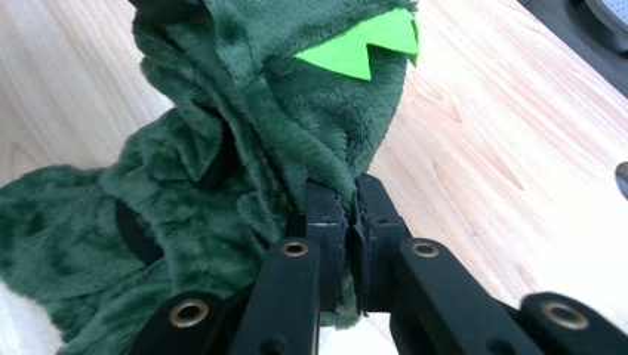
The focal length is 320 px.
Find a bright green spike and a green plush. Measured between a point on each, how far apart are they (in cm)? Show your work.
Bright green spike: at (388, 31), depth ≈ 9.3 cm
Green plush: at (138, 231), depth ≈ 16.5 cm
Offset across the image ≈ 13.2 cm
Depth offset = 16.5 - 9.3 = 7.2 cm
Distance = √(offset across the image² + depth offset²) = √(13.2² + 7.2²) = 15.0 cm
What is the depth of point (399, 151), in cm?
24.4
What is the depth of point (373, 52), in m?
0.097
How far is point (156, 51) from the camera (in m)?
0.111
